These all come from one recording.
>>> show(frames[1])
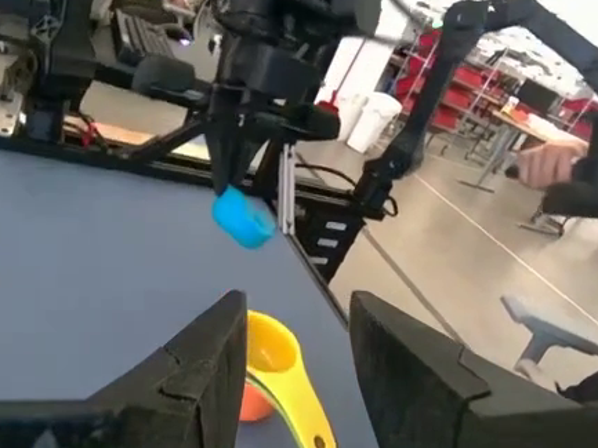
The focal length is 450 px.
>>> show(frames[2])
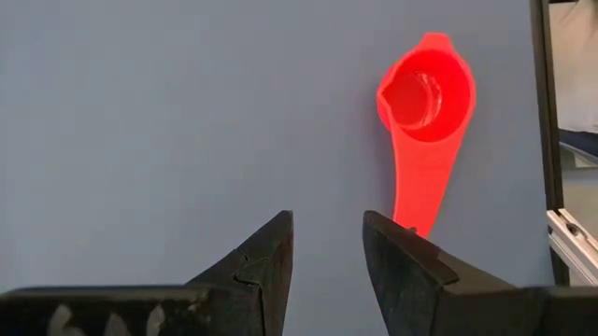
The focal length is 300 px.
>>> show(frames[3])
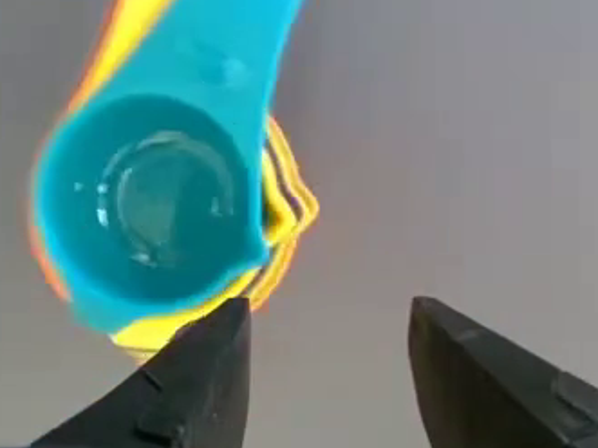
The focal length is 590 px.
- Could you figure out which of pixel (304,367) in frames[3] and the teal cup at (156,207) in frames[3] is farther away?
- pixel (304,367) in frames[3]
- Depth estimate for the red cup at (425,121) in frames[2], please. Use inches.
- 7.3 inches
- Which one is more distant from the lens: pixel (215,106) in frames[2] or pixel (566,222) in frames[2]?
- pixel (566,222) in frames[2]
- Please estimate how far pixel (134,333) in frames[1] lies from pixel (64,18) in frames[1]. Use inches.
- 15.7 inches
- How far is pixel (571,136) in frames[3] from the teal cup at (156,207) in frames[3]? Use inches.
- 6.4 inches
